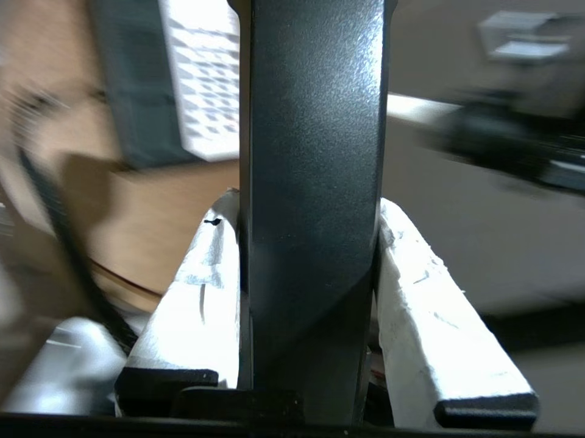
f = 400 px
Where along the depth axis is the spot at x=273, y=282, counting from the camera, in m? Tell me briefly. Along the camera's viewing axis, the spot at x=273, y=282 is 0.114 m out.
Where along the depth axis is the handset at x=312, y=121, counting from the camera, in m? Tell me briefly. Along the camera's viewing axis, the handset at x=312, y=121 is 0.111 m out.
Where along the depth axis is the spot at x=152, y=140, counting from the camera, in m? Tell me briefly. Along the camera's viewing axis, the spot at x=152, y=140 is 0.366 m out.
